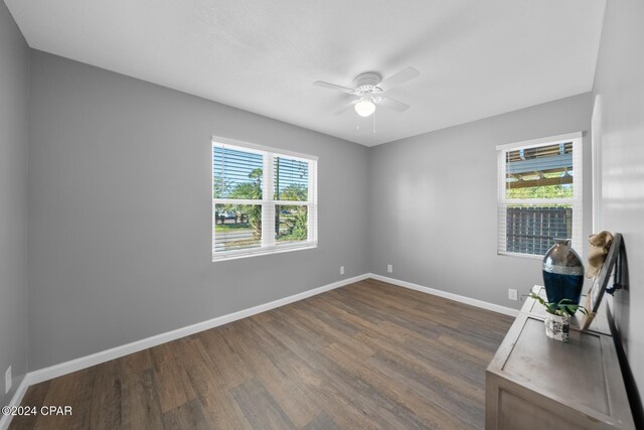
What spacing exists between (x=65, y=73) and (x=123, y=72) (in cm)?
38

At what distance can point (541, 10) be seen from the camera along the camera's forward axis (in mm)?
1507

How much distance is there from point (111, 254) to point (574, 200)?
4617 mm

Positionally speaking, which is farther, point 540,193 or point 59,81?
point 540,193

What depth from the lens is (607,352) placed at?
3.45 feet

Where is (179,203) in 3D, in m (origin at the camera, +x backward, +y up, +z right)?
(-2.55, 0.11, -1.48)

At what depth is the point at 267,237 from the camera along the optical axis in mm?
3311

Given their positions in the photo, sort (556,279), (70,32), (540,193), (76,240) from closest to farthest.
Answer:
1. (556,279)
2. (70,32)
3. (76,240)
4. (540,193)

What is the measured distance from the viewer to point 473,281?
3.34 meters

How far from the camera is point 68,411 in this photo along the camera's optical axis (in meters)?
1.63

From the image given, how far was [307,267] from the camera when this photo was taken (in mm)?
3691

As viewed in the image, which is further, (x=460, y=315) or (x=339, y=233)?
(x=339, y=233)

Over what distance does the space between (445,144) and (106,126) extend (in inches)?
157

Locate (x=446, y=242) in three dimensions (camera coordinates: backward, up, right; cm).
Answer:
(-362, -40, 183)

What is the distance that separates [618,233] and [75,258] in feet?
11.6

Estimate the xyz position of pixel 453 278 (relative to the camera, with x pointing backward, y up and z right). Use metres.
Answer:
(-3.54, -0.91, 1.89)

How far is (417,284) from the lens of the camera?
3.97 meters

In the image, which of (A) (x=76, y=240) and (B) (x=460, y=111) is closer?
(A) (x=76, y=240)

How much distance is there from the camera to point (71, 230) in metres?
2.00

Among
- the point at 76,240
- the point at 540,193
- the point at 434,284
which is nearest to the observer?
the point at 76,240

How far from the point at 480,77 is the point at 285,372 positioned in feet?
10.2

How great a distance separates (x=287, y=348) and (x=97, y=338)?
1.63m

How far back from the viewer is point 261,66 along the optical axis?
2098mm
